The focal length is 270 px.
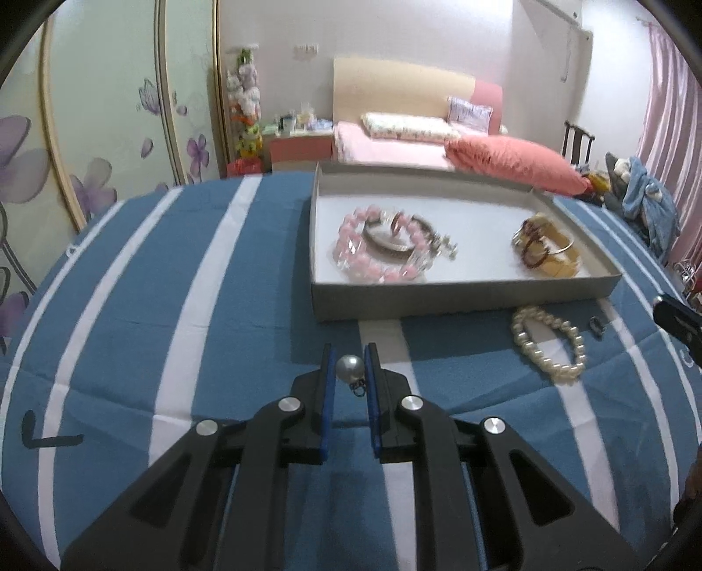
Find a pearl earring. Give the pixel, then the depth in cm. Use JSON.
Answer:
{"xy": [349, 367], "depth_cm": 11.3}

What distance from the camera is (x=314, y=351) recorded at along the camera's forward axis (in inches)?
6.20

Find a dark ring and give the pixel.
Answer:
(595, 326)

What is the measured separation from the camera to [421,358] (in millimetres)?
156

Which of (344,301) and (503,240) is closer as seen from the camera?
(344,301)

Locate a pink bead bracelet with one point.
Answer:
(374, 258)

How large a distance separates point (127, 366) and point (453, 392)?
214 millimetres

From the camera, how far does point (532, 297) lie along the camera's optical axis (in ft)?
0.578

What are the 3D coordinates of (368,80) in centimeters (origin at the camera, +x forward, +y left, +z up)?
(156.2, -13.2, 152.1)

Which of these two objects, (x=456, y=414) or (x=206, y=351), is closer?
(x=456, y=414)

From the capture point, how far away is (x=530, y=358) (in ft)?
0.501

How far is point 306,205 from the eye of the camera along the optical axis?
0.928ft

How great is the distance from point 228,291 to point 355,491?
159 millimetres

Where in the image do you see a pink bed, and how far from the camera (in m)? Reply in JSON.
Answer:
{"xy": [417, 146], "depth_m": 1.479}

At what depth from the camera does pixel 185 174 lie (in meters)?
1.190

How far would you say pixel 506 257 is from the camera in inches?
9.23

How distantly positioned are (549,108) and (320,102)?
2265mm

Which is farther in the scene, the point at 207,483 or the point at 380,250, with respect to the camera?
the point at 380,250

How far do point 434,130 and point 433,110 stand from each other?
1.412 feet

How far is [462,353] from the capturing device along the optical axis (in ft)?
0.519

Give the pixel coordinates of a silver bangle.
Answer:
[395,242]

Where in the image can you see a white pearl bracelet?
(549,343)

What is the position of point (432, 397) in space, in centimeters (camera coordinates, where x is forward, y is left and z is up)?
(13.7, -4.6, -6.2)
